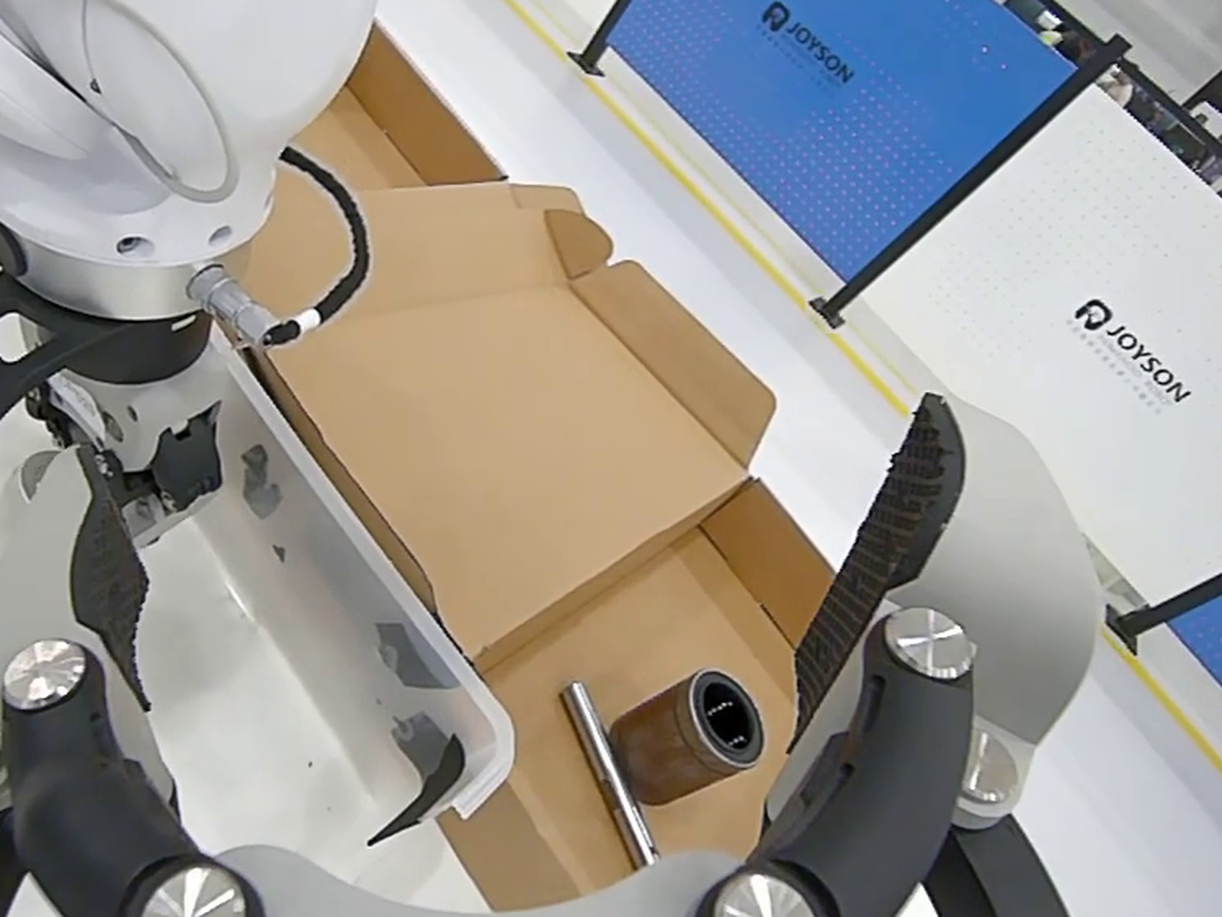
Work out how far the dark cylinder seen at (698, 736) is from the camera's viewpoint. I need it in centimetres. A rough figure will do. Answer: 38cm
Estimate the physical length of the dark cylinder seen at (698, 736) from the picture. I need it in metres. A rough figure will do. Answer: 0.08m
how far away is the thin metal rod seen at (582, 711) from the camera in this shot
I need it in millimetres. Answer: 429mm
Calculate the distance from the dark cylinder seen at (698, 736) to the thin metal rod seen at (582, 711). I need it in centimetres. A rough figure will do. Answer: 7cm
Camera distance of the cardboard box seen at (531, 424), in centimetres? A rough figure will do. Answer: 49cm
